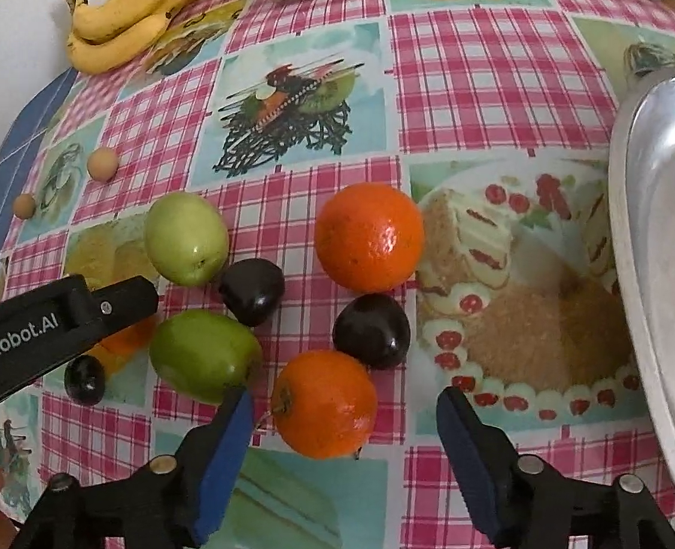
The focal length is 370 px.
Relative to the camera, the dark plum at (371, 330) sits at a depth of 12.3 cm.
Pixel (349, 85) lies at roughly 18.8 cm from the camera.
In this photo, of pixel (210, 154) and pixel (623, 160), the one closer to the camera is pixel (623, 160).
